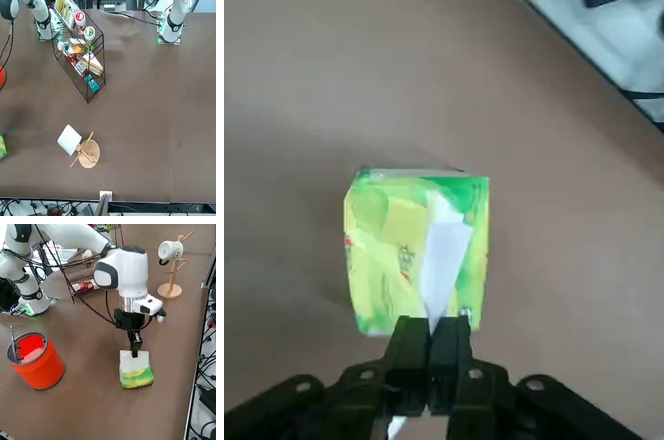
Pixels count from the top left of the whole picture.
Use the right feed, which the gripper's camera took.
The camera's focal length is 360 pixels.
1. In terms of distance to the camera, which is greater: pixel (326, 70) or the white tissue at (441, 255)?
pixel (326, 70)
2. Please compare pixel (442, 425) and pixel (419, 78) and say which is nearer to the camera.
pixel (419, 78)
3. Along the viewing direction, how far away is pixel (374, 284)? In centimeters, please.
27.1
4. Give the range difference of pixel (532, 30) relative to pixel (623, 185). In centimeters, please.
-5.3
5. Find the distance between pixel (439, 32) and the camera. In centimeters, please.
29.6
